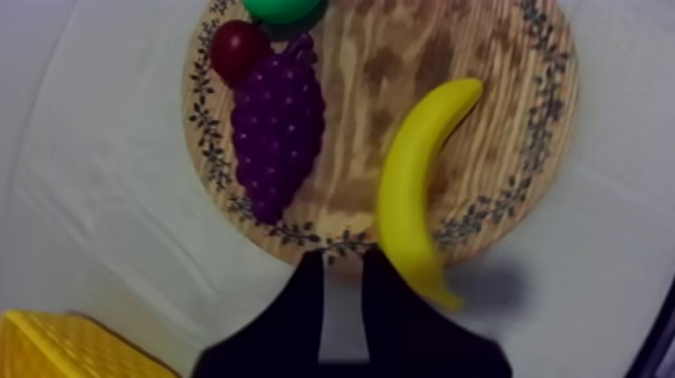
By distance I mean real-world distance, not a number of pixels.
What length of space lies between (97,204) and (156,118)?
0.13 meters

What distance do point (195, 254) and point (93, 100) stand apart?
0.808 feet

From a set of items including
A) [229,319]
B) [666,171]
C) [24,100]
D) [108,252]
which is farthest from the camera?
[24,100]

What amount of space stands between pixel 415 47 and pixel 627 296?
0.27 metres

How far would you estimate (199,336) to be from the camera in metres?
0.34

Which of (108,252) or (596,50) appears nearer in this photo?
(596,50)

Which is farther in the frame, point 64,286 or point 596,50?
point 64,286

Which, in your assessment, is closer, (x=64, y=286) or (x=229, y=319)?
(x=229, y=319)

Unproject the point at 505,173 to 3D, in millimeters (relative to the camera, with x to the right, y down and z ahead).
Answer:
(122, -13, 262)

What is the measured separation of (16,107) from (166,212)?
37.0 cm

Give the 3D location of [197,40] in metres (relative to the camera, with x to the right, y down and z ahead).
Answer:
(-0.138, -0.150, 0.346)

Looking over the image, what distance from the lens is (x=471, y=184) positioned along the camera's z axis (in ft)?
0.89

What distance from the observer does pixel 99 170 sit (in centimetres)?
38.7

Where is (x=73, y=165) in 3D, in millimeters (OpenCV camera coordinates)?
(-329, -33, 403)

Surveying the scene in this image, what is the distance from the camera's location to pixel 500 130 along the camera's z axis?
0.878 feet

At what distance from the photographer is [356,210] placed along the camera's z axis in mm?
299

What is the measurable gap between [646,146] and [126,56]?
53.2 centimetres

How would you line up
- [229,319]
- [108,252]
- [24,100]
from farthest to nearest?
[24,100]
[108,252]
[229,319]

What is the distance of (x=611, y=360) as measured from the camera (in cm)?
23.1

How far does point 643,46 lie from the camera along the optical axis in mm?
236

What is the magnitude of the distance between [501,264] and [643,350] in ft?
0.51

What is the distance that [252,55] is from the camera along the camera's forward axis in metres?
0.30

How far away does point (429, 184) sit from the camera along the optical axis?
0.28 metres
